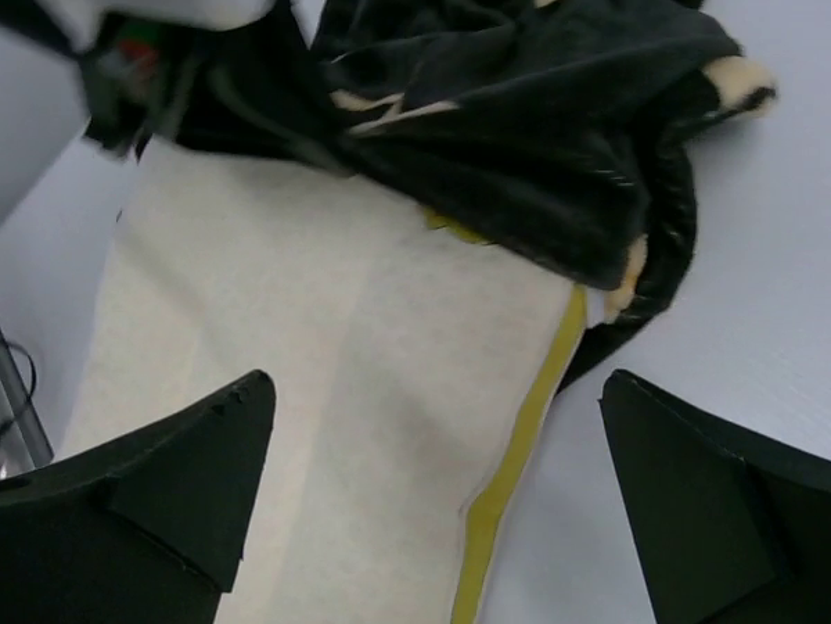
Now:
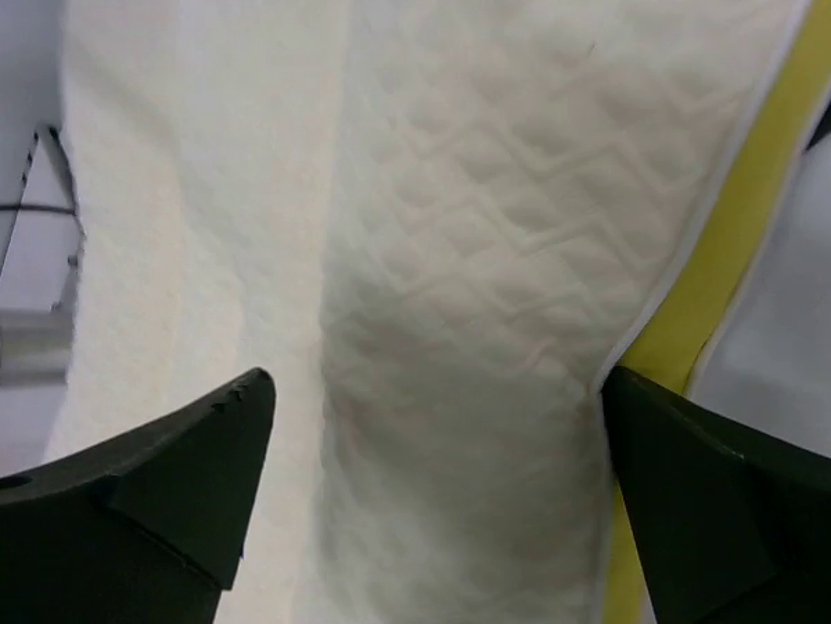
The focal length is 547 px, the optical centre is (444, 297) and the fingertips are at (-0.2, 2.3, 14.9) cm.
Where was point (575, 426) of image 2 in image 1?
[443, 538]
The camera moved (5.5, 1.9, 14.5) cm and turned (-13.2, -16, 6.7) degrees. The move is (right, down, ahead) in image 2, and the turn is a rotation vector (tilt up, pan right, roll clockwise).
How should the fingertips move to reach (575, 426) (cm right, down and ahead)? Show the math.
In image 1: (443, 538)
Lens distortion: small
With the camera's turn undone = (443, 538) rotated by (13.2, 16, -6.7) degrees = (615, 396)
Shift in x = 615 - 575 = 40 px
Pixels from centre = 615 - 444 = 171 px
Depth = (focal length × move right - pixels from centre × move ahead) / shift = (547 × 5.5 - 171 × 14.5) / 40 = (3008.5 - 2479.5) / 40 = 529 / 40 = 13.2 cm
Right of the camera = (x - centre x) × depth / focal length = (575 - 444) × 13.2 / 547 = 3.2 cm
Down from the camera = (y - centre y) × depth / focal length = (426 - 297) × 13.2 / 547 = 3.1 cm
From the fingertips = (right, down, depth) - fingertips = (3.2, 3.1, 13.2) - (-0.2, 2.3, 14.9) = (3.4, 0.8, -1.7) cm
If I closed now, would that point be between the fingertips? maybe
